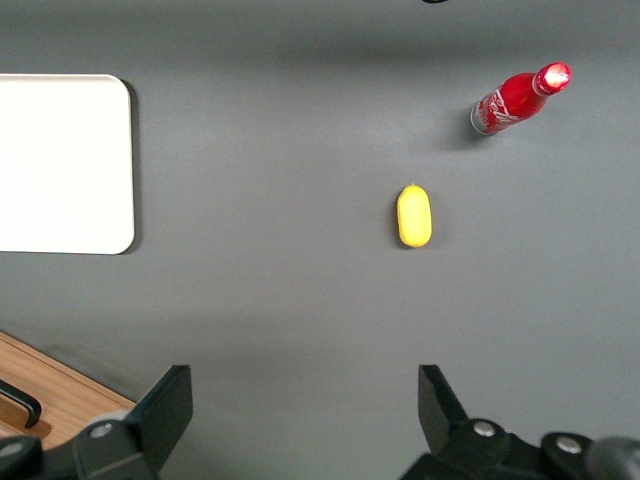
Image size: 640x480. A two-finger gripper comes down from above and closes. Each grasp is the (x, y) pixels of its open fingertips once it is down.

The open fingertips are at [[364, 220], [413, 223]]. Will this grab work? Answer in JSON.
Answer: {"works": false, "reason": "finger_hits_object"}

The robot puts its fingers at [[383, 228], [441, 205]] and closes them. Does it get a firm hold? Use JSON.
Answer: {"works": true}

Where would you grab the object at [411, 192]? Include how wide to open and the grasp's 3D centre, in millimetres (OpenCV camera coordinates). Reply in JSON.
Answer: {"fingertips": [[389, 216], [433, 214]], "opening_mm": 63, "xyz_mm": [126, -36, 555]}

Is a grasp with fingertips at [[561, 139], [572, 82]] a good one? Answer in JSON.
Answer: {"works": false, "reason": "misses"}

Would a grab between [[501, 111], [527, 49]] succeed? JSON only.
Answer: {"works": false, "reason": "misses"}

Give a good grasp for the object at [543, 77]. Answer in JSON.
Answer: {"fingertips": [[542, 115], [547, 56]]}

